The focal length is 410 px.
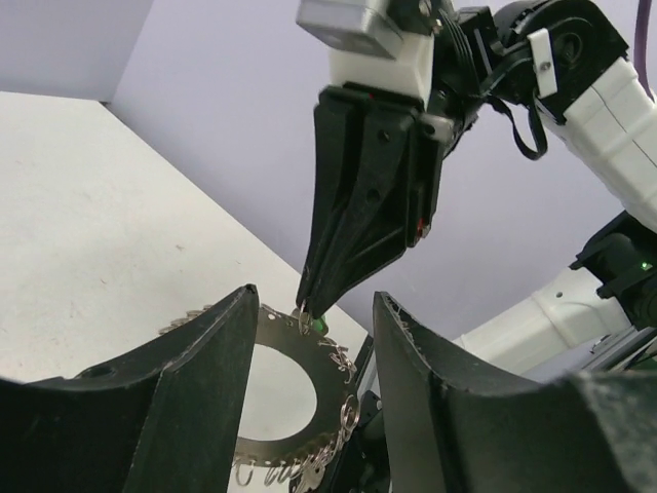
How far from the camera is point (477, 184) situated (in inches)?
26.44

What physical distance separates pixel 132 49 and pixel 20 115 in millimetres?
285

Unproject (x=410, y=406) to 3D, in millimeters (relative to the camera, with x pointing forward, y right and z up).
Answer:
(77, 16, -30)

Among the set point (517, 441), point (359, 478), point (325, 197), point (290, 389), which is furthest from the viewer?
point (290, 389)

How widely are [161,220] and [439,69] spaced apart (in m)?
0.50

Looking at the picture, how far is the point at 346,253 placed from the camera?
23.0 cm

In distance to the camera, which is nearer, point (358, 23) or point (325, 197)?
point (358, 23)

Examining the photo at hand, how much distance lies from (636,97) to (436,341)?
292 mm

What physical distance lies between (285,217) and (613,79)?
59.5cm

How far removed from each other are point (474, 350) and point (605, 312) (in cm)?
12.6

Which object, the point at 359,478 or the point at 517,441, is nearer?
the point at 517,441

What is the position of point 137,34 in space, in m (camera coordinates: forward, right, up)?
(0.780, -0.370, 0.423)

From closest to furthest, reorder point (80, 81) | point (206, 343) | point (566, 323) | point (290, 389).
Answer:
1. point (206, 343)
2. point (566, 323)
3. point (290, 389)
4. point (80, 81)

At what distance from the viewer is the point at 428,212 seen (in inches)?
9.95

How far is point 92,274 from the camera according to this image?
1.532 feet

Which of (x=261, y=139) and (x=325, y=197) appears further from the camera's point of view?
(x=261, y=139)

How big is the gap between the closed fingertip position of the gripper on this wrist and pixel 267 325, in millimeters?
92

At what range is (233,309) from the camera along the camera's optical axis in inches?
4.63

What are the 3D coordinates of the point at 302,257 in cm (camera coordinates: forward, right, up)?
(80.9, -4.8, -1.2)

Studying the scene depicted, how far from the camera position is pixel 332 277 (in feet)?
0.76

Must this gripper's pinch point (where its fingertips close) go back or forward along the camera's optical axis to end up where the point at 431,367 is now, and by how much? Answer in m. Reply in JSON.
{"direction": "back", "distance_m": 0.070}

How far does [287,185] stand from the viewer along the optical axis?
77.7cm

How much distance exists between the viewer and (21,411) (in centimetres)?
4.1

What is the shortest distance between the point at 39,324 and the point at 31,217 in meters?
0.16

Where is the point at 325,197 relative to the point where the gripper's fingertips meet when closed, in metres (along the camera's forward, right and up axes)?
(0.084, 0.005, 0.048)

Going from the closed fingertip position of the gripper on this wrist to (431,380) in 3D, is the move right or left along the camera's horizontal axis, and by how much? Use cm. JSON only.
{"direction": "right", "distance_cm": 2.3}

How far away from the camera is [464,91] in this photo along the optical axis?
26.3 centimetres
